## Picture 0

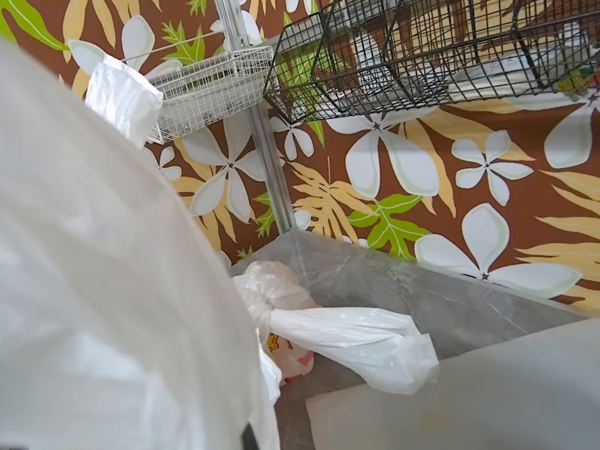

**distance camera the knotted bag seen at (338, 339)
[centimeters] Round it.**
32 cm

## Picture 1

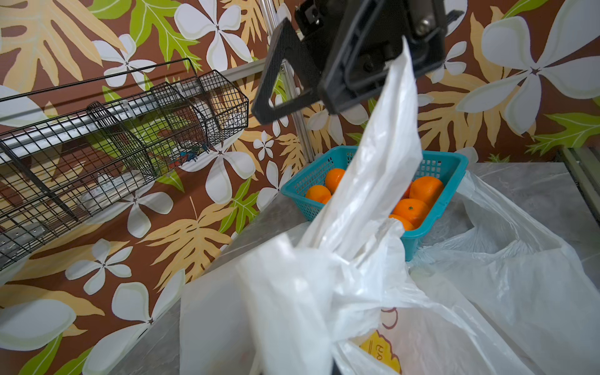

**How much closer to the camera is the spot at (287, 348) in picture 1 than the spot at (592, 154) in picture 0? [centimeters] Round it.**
40 cm

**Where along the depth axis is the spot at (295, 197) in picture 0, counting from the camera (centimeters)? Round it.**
93 cm

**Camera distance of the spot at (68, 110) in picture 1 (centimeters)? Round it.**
36 cm

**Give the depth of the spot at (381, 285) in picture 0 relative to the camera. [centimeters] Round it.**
64 cm

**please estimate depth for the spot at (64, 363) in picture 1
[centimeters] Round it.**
38 cm

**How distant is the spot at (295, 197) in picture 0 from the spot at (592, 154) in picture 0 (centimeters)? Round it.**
56 cm

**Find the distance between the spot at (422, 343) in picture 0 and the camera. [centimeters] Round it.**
28 cm

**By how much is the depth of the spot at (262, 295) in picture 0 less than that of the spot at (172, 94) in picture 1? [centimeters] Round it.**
7 cm

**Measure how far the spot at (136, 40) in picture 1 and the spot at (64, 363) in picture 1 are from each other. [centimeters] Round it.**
59 cm

